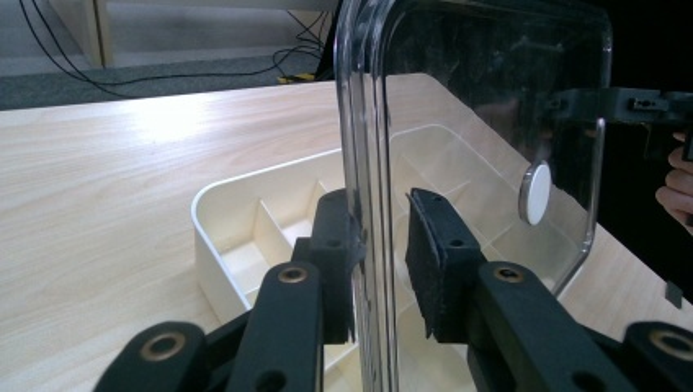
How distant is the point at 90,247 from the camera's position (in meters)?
0.253

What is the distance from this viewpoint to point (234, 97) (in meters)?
0.420

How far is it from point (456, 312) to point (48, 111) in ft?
1.278

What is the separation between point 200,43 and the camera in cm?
159.3

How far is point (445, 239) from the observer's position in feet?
0.248

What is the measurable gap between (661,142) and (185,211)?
410 millimetres

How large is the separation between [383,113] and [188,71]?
1.601 meters

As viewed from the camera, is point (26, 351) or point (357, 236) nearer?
point (357, 236)

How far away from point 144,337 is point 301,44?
203.2cm

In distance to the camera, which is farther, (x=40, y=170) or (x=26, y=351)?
(x=40, y=170)

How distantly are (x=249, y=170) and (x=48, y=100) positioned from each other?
1.151 meters

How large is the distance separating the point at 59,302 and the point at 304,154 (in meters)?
0.251

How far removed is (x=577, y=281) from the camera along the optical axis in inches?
16.84

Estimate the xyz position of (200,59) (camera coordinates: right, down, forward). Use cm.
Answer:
(-64.3, -60.1, 155.0)

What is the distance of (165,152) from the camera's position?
332 millimetres

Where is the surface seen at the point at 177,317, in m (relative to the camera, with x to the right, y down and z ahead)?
(-0.116, 0.084, 0.243)

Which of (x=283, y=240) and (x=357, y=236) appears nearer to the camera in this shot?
(x=357, y=236)

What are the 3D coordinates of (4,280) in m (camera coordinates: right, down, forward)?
(-0.216, 0.053, 0.222)

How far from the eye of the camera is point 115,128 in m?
0.330

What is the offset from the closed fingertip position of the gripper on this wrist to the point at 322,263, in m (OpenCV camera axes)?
(-0.015, 0.007, -0.036)

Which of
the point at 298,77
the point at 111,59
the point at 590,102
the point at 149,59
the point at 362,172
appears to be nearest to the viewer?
the point at 362,172

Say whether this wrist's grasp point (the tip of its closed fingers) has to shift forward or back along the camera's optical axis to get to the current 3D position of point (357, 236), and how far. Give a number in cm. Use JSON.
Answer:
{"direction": "back", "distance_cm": 2.3}

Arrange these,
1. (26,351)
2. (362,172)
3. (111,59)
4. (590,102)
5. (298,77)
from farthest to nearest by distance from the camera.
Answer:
(298,77)
(111,59)
(590,102)
(26,351)
(362,172)

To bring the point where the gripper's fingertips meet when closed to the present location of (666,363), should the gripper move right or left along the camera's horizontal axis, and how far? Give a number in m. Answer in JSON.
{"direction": "right", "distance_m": 0.035}

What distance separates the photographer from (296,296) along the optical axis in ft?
0.212

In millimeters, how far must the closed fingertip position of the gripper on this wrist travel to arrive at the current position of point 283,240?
160

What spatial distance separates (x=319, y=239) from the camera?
0.081 meters
